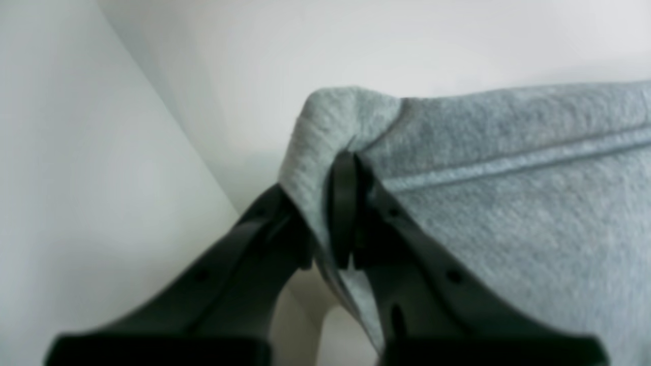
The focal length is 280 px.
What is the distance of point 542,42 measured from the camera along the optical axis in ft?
1.255

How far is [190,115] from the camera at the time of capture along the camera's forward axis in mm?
499

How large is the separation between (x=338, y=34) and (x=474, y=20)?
0.192 metres

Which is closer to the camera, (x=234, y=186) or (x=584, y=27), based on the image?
(x=584, y=27)

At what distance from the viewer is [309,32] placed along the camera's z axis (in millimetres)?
417

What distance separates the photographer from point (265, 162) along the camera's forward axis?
0.525 m

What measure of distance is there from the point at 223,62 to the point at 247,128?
0.370 ft

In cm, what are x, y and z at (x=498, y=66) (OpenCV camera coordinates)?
(24.6, -17.5, 40.3)

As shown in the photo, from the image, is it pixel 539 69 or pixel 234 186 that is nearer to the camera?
pixel 539 69

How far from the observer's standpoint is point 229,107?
0.483m

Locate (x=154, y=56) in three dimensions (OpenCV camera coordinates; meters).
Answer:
(-0.295, -0.217, 0.459)

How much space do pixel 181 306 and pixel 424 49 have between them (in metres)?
0.451

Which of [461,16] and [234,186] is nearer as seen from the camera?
[461,16]

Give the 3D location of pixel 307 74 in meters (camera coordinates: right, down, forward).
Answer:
(-0.037, -0.179, 0.444)

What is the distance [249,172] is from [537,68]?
0.501 meters

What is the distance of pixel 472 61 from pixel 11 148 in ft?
2.012

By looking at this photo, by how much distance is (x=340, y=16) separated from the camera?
404 mm

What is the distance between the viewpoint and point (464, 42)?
39.7 cm

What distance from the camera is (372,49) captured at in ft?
1.367

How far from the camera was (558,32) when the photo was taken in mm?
375

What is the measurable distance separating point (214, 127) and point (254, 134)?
75 millimetres
